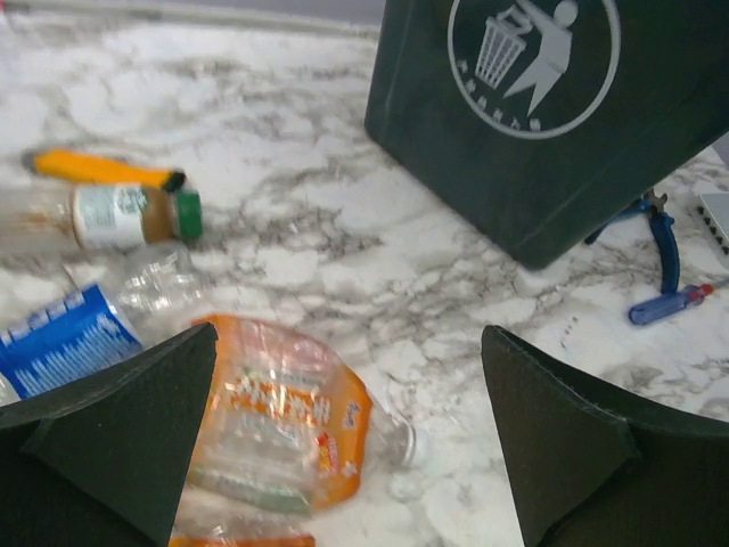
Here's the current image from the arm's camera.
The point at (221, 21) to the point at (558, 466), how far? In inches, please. 25.1 inches
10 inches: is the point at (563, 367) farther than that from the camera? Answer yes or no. No
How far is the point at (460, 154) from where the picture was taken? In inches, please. 16.6 inches
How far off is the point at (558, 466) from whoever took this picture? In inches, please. 3.6 inches
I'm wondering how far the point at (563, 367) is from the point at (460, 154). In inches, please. 13.7 inches
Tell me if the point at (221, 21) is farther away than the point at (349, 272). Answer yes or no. Yes
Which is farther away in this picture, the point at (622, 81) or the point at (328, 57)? The point at (328, 57)
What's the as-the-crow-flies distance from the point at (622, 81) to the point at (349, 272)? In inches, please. 10.2 inches
